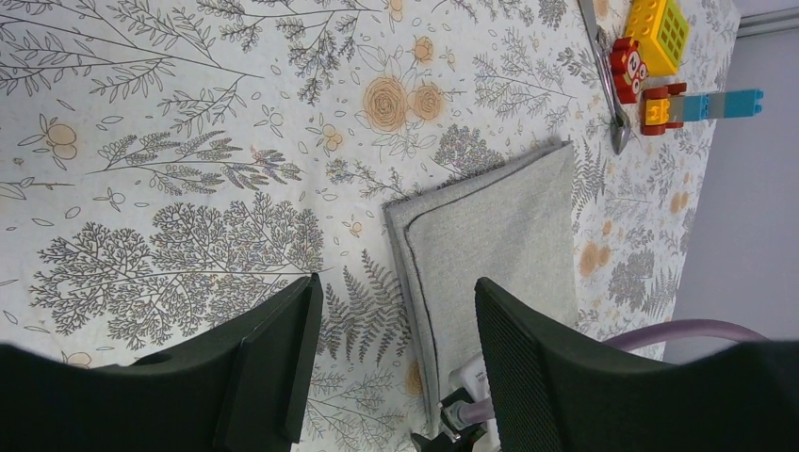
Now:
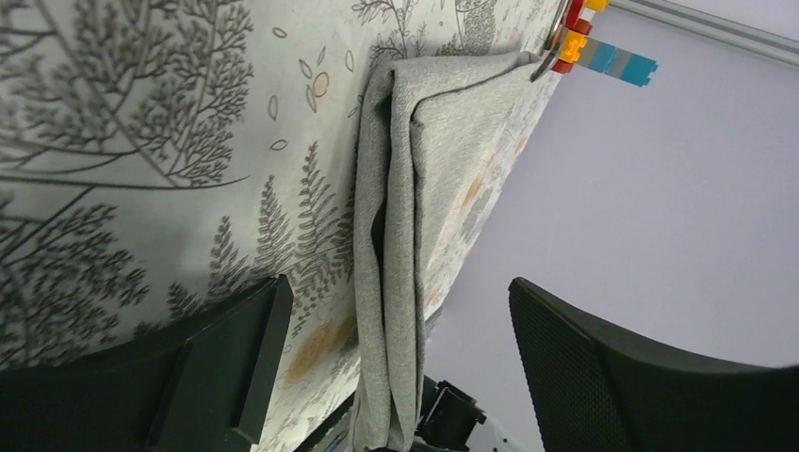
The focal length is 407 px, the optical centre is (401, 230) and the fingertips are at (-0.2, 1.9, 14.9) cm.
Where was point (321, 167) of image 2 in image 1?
[374, 259]
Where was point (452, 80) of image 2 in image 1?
[444, 199]
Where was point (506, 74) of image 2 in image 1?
[520, 171]
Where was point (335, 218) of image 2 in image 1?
[398, 284]
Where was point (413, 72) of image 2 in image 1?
[400, 208]
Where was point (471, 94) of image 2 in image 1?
[475, 197]
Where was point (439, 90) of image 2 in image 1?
[433, 207]
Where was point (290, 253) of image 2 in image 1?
[372, 302]
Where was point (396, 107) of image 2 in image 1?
[394, 225]
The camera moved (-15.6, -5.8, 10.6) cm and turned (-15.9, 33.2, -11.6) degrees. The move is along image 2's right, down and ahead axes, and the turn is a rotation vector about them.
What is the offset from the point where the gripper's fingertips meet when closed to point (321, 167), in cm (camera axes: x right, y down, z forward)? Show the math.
In image 1: (374, 259)
Lens distortion: small
Corrected for the turn = (374, 259) rotated by (15.9, -33.2, 11.6) degrees = (96, 97)
Parallax in x = 96 − 321 = -225 px
Pixels from centre = 96 − 401 = -305 px
Depth = (focal length × move right − pixels from centre × move ahead) / parallax = (407 × (-15.6) − (-305) × 10.6) / (-225) = (-6349.2 − (-3233)) / (-225) = -3116.2 / (-225) = 13.8 cm
Right of the camera = (x − centre x) × depth / focal length = (321 − 401) × 13.8 / 407 = -2.7 cm
Down from the camera = (y − centre y) × depth / focal length = (167 − 230) × 13.8 / 407 = -2.1 cm
From the fingertips = (right, down, depth) − fingertips = (-2.7, -2.1, 13.8) − (-0.2, 1.9, 14.9) = (-2.5, -4.0, -1.1) cm
Would closing now pinch that exact spot? no
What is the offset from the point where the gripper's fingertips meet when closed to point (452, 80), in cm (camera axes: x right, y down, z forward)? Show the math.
In image 1: (444, 199)
Lens distortion: small
Corrected for the turn = (444, 199) rotated by (15.9, -33.2, 11.6) degrees = (207, 50)
Parallax in x = 207 − 452 = -245 px
Pixels from centre = 207 − 401 = -194 px
Depth = (focal length × move right − pixels from centre × move ahead) / parallax = (407 × (-15.6) − (-194) × 10.6) / (-245) = (-6349.2 − (-2056.4)) / (-245) = -4292.8 / (-245) = 17.5 cm
Right of the camera = (x − centre x) × depth / focal length = (452 − 401) × 17.5 / 407 = 2.2 cm
Down from the camera = (y − centre y) × depth / focal length = (80 − 230) × 17.5 / 407 = -6.4 cm
From the fingertips = (right, down, depth) − fingertips = (2.2, -6.4, 17.5) − (-0.2, 1.9, 14.9) = (2.4, -8.3, 2.6) cm
Would closing now pinch that exact spot? no
